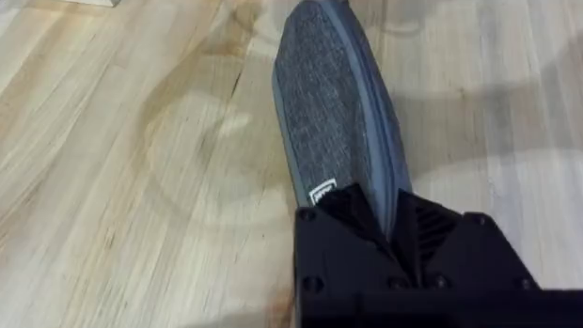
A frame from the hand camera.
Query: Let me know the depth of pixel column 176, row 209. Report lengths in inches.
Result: 10.7 inches
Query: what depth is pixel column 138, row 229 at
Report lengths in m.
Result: 0.266 metres
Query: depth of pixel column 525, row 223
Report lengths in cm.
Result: 25.7 centimetres
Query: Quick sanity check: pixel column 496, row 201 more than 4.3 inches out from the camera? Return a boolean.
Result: True
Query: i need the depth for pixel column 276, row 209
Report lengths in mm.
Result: 269 millimetres
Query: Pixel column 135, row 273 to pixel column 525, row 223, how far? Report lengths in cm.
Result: 29.2 centimetres
